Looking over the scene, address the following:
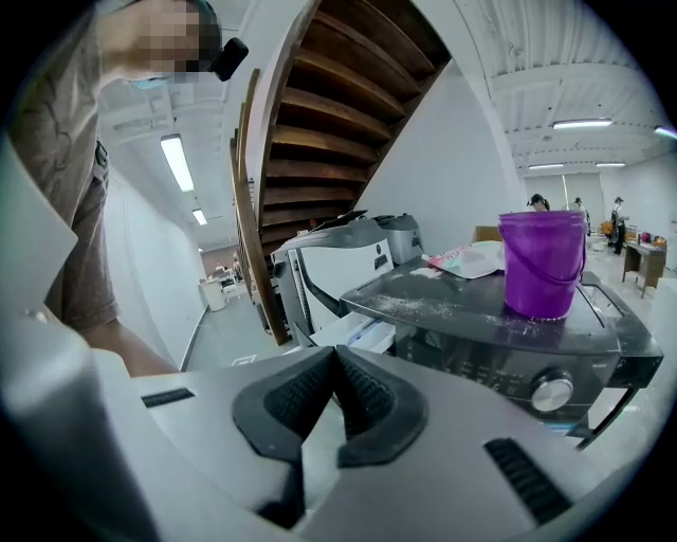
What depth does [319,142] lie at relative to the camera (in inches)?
41.62

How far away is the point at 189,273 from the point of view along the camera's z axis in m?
2.830

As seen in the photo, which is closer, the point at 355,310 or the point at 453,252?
the point at 355,310

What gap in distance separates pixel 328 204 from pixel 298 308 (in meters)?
1.448

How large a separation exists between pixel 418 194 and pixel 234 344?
277.4 cm

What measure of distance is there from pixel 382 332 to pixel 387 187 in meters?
1.625

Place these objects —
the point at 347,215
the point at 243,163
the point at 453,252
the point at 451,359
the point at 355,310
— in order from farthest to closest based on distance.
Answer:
the point at 243,163
the point at 347,215
the point at 453,252
the point at 355,310
the point at 451,359

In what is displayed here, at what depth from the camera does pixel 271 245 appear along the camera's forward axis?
1.840 metres

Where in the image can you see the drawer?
[359,331]

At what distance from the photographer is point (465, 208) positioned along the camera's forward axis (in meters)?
1.058

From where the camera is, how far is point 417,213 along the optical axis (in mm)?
1386

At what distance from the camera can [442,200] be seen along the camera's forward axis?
1179 mm

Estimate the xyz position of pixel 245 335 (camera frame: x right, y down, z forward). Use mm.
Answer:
(-1322, 940, 2015)

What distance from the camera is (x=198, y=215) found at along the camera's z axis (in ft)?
8.684

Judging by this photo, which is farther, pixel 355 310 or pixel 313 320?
pixel 313 320

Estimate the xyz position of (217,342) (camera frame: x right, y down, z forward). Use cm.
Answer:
(-174.8, 105.6, 187.2)

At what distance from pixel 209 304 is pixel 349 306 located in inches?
169.64

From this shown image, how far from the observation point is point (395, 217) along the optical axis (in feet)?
4.264
